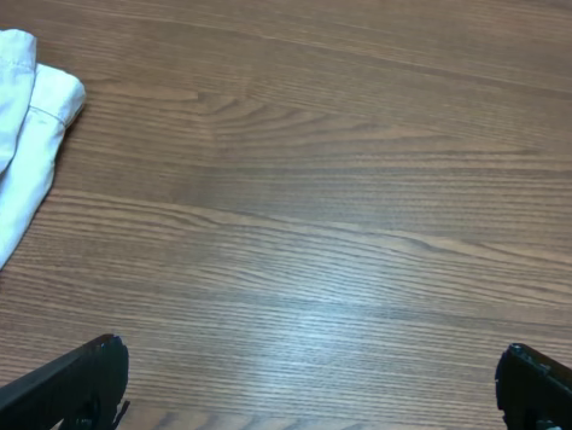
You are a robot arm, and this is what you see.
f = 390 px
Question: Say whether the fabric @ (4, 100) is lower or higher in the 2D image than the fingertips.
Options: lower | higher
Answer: higher

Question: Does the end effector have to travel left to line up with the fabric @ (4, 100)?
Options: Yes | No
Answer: Yes

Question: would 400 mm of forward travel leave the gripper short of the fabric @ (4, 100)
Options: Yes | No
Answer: No

